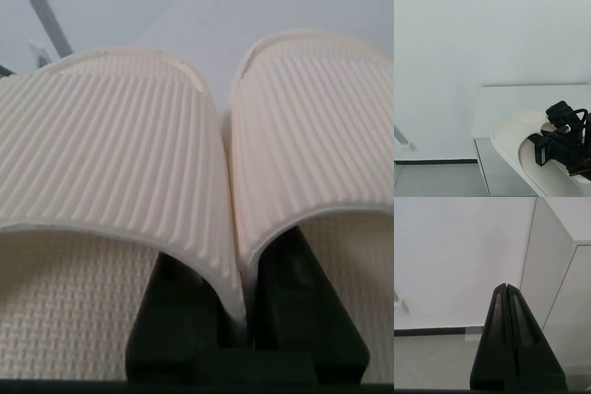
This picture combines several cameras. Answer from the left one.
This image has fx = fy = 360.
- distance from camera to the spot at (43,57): 71 cm
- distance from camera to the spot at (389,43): 31 cm
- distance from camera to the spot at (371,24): 32 cm
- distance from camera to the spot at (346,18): 33 cm
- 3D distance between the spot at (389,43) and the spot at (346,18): 5 cm
